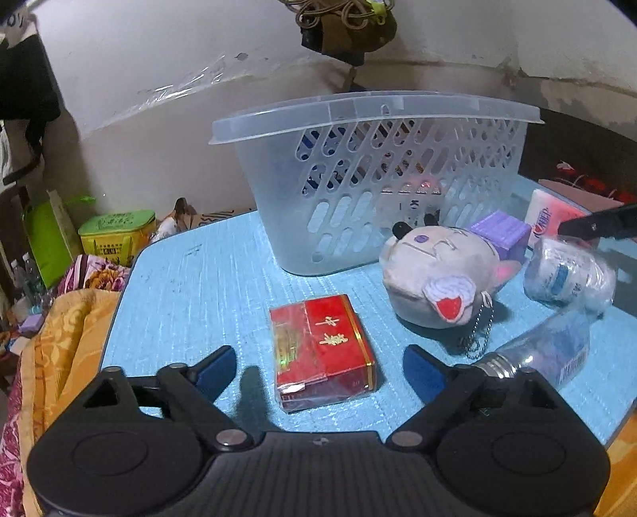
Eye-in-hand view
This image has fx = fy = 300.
From where the picture was taken, pixel <265, 187> is about 19 centimeters away.
From where the picture was taken, pixel <128, 174> is about 82 centimeters away.
In the comparison between pixel <536, 177> and pixel <272, 397>, the closer to the camera is pixel <272, 397>.
The depth of pixel <456, 116> is 16 centimeters.
The camera is separated from pixel <469, 187> by 22 centimeters.
Measured from the camera, pixel <184, 320> is 21 centimeters away.
